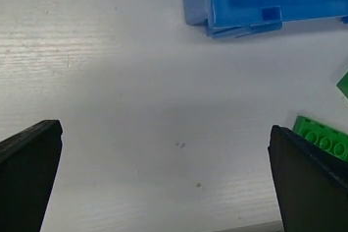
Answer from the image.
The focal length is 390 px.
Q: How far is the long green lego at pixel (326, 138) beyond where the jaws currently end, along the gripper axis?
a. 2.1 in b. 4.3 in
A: b
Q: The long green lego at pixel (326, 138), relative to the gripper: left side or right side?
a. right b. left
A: a
